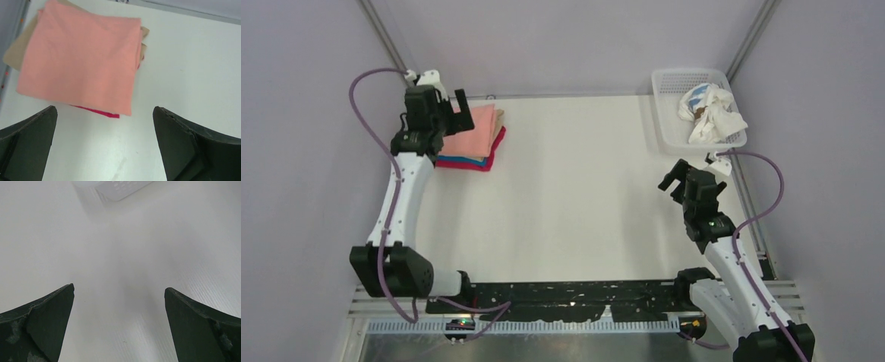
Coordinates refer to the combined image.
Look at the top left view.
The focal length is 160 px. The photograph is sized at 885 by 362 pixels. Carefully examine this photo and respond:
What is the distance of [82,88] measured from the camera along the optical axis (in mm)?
322

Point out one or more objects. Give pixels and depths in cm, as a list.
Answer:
- white tabletop [196, 75]: 46.3 cm

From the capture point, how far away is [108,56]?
0.349 m

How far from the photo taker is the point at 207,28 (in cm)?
49.6

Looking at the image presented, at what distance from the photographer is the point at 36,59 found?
31.9 centimetres

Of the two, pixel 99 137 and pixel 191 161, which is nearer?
pixel 191 161

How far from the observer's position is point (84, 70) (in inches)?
13.06

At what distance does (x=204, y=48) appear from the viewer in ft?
1.583

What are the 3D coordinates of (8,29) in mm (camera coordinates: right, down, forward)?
(-301, -165, 416)

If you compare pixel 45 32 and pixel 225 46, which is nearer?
pixel 45 32

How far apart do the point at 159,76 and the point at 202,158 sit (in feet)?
1.260

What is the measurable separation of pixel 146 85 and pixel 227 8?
13.25 inches

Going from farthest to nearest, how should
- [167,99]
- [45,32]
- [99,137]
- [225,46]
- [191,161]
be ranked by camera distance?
1. [225,46]
2. [167,99]
3. [99,137]
4. [45,32]
5. [191,161]

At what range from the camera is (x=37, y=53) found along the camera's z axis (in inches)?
12.72

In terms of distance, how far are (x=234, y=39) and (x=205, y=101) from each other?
21.8cm

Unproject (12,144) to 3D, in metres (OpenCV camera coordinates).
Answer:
(-0.052, 0.026, 0.074)

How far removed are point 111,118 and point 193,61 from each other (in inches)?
11.12

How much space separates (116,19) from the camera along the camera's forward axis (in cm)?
38.5
